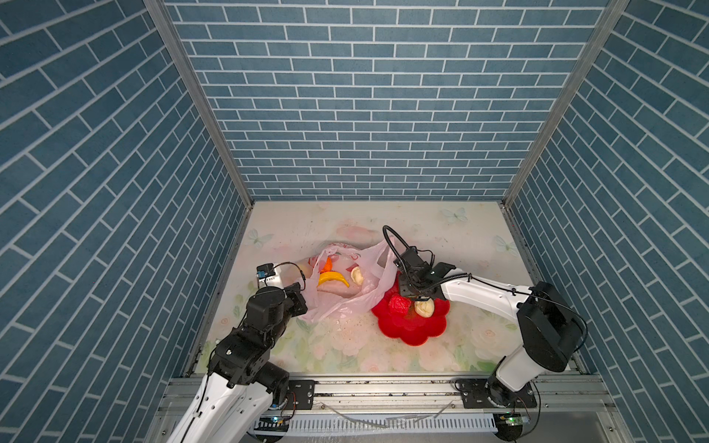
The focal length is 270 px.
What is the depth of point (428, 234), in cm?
111.8
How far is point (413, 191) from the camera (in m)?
1.23
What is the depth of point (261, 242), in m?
1.09
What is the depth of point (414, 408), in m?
0.74
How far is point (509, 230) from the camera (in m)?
1.16
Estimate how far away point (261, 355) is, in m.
0.51
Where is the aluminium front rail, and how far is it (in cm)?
(295, 395), 74.5 cm
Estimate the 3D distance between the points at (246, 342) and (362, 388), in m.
0.41
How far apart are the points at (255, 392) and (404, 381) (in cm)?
40.4
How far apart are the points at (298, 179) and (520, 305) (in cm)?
96.7
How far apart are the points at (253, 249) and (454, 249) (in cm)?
79.8
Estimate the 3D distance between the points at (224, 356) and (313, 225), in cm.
70.4
